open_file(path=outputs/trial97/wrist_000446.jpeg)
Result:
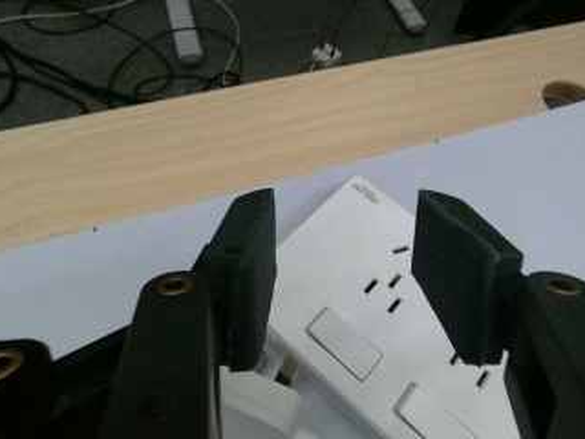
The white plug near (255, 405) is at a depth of 5 inches.
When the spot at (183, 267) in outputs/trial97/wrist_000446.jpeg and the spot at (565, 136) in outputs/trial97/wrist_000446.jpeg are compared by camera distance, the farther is the spot at (565, 136) in outputs/trial97/wrist_000446.jpeg.
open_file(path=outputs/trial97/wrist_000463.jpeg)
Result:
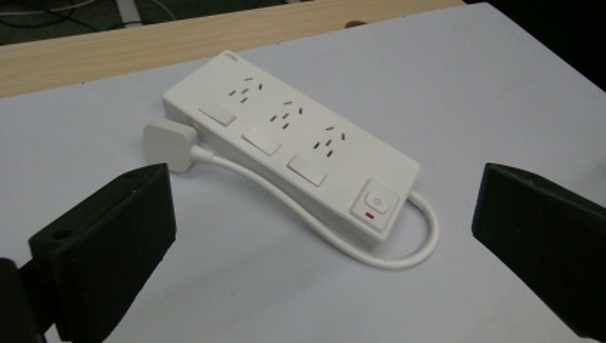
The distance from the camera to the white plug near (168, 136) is 9 inches.
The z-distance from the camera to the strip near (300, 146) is 10 inches.
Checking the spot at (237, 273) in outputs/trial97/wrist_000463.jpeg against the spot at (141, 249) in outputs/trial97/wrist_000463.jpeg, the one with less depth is the spot at (141, 249) in outputs/trial97/wrist_000463.jpeg.
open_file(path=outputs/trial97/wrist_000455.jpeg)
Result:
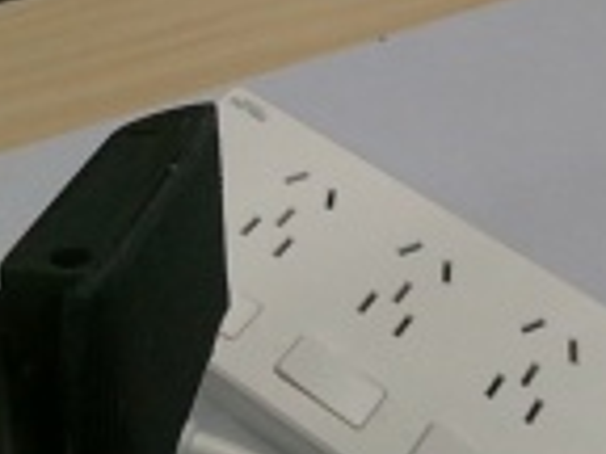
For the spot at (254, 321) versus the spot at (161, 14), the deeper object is the spot at (161, 14).
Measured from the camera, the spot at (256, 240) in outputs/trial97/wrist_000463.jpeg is 9 inches away.
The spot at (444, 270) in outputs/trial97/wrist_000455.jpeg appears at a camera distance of 11 inches.
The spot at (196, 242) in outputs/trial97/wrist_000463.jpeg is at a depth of 9 inches.
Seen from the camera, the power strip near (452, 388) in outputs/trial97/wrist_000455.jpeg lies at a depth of 10 inches.
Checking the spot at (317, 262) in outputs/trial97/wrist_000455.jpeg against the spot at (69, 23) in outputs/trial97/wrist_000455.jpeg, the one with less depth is the spot at (317, 262) in outputs/trial97/wrist_000455.jpeg.
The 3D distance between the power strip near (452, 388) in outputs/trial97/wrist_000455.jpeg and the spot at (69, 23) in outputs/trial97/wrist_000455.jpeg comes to 9 inches.
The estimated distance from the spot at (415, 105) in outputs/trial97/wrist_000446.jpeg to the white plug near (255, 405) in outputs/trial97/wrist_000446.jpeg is 9 inches.
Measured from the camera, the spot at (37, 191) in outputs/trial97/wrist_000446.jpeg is 9 inches away.
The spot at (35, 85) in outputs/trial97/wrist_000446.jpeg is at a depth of 44 inches.
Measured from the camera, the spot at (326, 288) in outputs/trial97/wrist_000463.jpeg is 9 inches away.
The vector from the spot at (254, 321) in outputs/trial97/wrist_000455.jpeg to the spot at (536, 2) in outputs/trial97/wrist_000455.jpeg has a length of 8 inches.
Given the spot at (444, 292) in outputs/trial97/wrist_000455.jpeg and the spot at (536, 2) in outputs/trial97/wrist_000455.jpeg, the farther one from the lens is the spot at (536, 2) in outputs/trial97/wrist_000455.jpeg.
